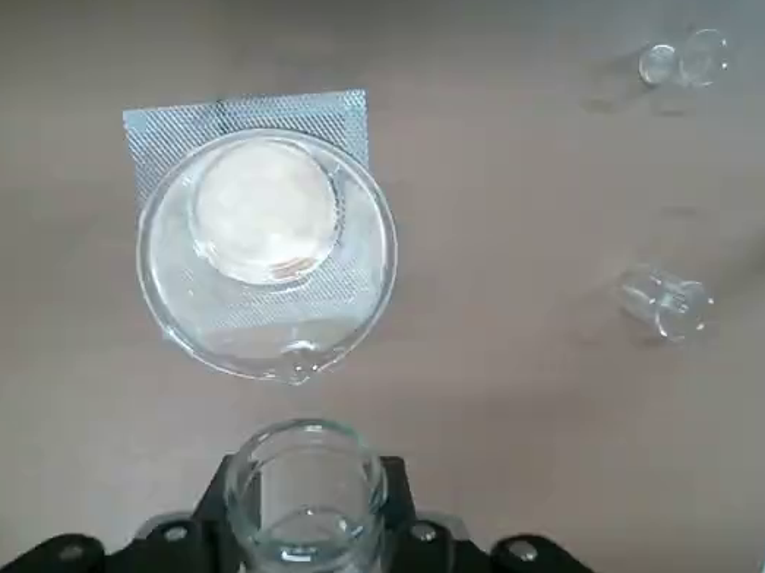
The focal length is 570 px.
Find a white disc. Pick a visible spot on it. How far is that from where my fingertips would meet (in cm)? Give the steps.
Where the fingertips would meet: at (316, 481), depth ≈ 15.6 cm
White disc: at (265, 208), depth ≈ 30.6 cm
Ahead = object depth − fingertip depth = 30.6 − 15.6 = 15.0 cm
Right of the fingertips ≈ -3.6 cm
Down from the fingertips ≈ -9.5 cm
Total distance = √(ahead² + right² + down²) = √(15.0² + (-3.6)² + (-9.5)²) = 18.1 cm
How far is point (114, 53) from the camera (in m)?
0.395
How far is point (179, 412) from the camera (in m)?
0.483
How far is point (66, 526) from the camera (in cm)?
49.9
